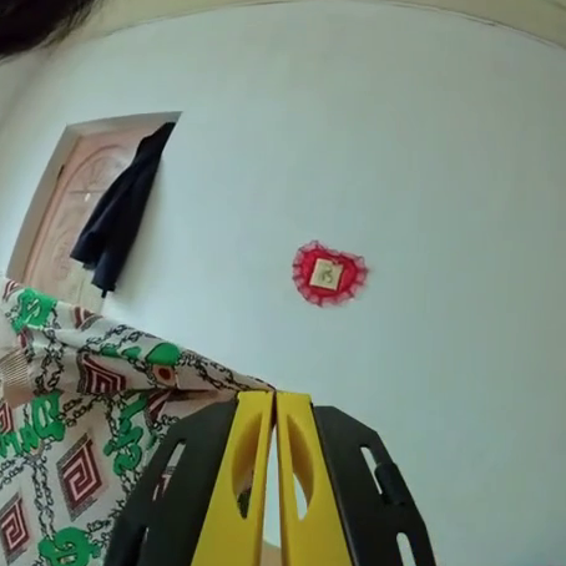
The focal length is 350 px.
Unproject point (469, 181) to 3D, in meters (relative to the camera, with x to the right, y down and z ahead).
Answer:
(0.746, -0.460, 1.356)

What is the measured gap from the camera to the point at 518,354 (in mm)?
1120

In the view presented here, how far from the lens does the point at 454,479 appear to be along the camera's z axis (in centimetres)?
104.2

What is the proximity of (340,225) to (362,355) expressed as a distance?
20.96 inches

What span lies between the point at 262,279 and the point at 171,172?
2.705ft

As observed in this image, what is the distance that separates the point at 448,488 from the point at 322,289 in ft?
2.928

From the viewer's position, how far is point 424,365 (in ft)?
3.938

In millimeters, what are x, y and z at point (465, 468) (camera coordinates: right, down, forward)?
(680, 616, 1045)

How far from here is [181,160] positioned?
1806mm

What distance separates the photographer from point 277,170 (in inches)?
63.11

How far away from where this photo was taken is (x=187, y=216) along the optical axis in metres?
1.689

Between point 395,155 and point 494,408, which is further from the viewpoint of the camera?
point 395,155

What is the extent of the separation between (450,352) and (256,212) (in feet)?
3.213

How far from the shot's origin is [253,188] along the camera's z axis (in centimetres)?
161.2

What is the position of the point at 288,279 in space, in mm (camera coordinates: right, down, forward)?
(22, -14, 1441)

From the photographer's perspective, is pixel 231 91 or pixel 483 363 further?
pixel 231 91

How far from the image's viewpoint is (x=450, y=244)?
1.304m

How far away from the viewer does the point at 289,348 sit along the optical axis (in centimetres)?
136.0

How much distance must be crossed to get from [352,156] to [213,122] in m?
0.760

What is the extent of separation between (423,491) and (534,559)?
1.855 ft

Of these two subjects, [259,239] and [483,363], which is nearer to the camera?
[483,363]
